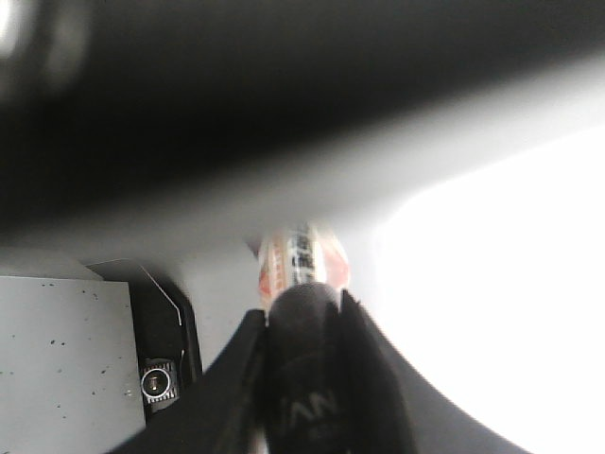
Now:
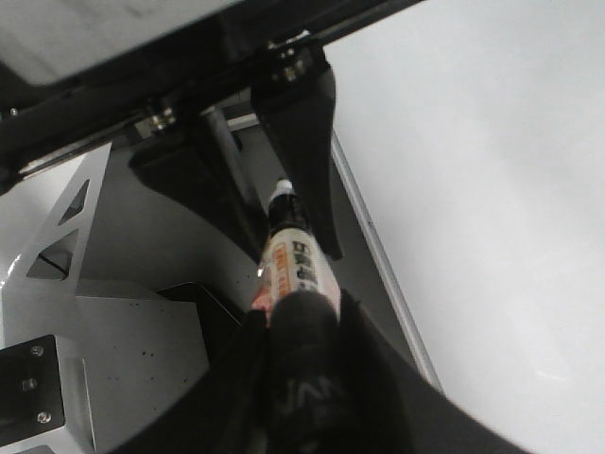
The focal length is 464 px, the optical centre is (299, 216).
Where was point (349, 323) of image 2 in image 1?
on the gripper
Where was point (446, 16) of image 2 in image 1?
out of view
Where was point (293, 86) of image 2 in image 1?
moved
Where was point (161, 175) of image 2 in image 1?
moved
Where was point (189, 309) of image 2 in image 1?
[120, 291]
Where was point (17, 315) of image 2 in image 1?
out of view
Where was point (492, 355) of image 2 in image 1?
hidden
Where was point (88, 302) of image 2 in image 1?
out of view
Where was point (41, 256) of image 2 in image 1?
out of view
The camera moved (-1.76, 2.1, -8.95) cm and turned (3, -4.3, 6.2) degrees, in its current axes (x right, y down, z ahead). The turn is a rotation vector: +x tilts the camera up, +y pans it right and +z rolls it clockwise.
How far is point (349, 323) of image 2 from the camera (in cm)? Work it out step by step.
Same point in image 1: it moves with the camera, so can't triangulate
Depth by eye ≈ 10.3 cm
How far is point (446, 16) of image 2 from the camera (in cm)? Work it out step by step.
Same point in image 1: out of view, so can't triangulate
Depth by eye ≈ 41.8 cm
